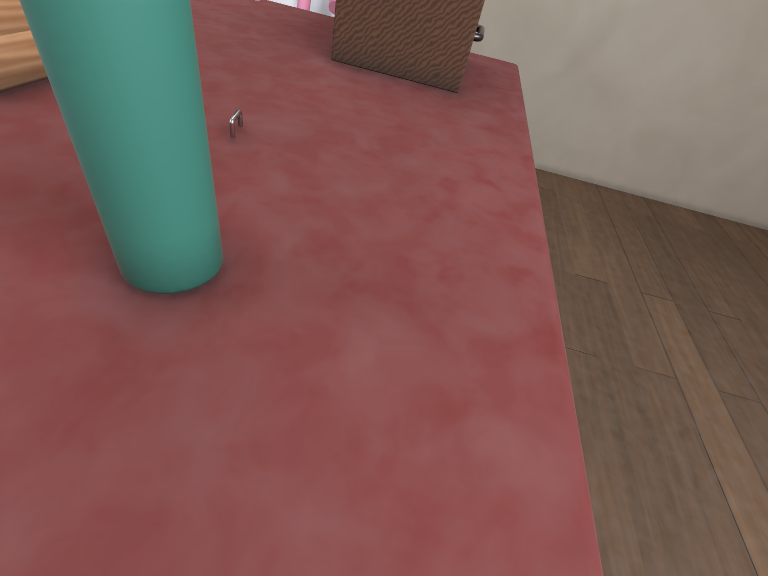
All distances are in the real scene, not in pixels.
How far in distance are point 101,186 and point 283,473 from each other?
6.30 inches

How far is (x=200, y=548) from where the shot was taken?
0.152 meters

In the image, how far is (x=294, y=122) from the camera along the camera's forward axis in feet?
1.488

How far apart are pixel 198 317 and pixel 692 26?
2527 mm

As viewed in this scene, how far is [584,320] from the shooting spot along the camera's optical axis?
4.723ft

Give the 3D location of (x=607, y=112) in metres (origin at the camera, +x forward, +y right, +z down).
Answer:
(2.116, 1.201, -0.943)

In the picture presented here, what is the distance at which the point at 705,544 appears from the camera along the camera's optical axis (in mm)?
929

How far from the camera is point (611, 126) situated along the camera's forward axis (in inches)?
84.85

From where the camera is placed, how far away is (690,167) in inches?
86.70

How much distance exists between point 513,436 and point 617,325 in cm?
147.3

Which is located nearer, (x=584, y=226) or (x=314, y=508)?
(x=314, y=508)

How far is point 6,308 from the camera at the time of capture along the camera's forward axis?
21.3cm

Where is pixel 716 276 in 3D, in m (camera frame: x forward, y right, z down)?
(1.836, 1.550, -0.054)

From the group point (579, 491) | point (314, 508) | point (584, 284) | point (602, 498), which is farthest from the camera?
point (584, 284)

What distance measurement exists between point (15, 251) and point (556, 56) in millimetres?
2380

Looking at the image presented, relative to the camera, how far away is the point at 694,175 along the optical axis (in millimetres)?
2224

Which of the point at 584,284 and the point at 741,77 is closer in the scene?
the point at 584,284

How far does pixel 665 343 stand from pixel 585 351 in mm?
357

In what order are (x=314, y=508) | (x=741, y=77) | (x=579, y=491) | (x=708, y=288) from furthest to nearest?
(x=741, y=77) → (x=708, y=288) → (x=579, y=491) → (x=314, y=508)

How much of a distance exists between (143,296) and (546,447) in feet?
0.803

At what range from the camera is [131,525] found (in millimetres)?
154

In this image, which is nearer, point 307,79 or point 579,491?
point 579,491

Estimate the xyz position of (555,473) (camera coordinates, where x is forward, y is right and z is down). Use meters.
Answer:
(0.200, 0.087, 0.094)
